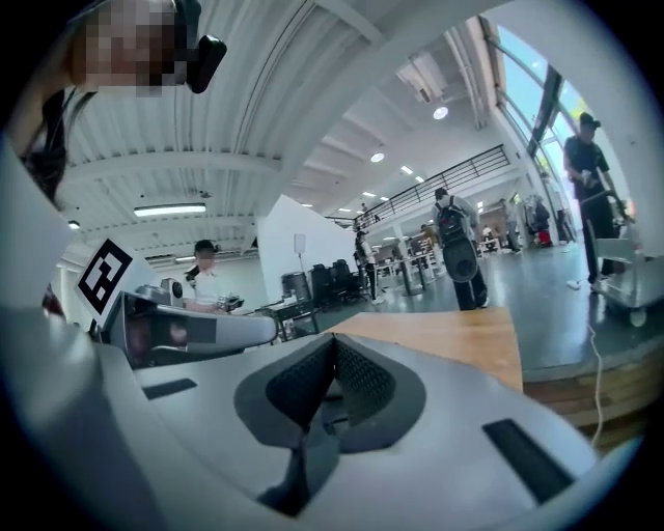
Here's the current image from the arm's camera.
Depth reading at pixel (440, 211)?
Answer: About 5.0 ft.
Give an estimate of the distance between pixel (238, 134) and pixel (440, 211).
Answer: About 8.3 ft.
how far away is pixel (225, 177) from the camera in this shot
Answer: About 6.6 ft.
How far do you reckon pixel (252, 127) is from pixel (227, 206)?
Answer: About 6.3 ft.
